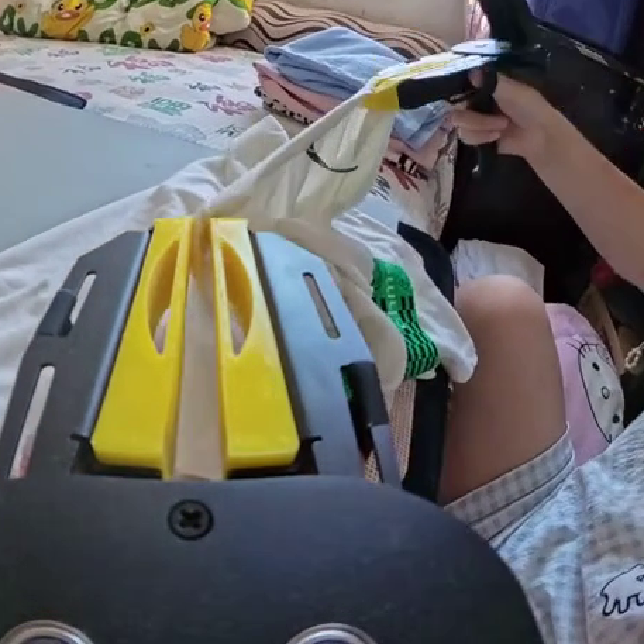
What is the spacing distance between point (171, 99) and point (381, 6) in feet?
5.23

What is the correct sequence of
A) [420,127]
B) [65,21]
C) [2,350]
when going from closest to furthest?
[2,350] < [420,127] < [65,21]

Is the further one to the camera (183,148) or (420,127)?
(420,127)

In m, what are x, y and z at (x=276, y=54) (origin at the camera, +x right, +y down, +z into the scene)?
(-0.080, -0.658, 0.833)

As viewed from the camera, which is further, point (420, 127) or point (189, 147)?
point (420, 127)

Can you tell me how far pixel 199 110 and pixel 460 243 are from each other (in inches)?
41.86

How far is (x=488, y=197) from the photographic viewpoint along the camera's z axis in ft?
4.89

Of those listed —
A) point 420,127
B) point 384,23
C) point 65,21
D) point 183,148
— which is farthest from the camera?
point 384,23

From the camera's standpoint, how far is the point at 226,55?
1.44m

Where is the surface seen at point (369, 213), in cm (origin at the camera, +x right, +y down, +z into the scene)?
(8.1, -16.7, 62.4)

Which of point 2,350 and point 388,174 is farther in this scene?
point 388,174

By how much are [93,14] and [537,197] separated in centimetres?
207.1

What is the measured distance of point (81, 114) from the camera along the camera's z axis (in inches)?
25.45

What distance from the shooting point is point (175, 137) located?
658mm

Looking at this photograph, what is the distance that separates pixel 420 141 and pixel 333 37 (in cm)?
40.5

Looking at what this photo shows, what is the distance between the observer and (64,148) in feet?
1.74

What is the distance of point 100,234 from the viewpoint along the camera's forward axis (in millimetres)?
410

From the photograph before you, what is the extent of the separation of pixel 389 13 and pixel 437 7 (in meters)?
0.27

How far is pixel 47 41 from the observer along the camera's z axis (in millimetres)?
1158

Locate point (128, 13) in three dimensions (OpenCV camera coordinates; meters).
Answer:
(-0.795, -1.351, 1.223)

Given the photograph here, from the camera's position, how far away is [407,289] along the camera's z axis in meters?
0.43

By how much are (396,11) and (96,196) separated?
206.1cm

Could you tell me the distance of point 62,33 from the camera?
1.19 meters
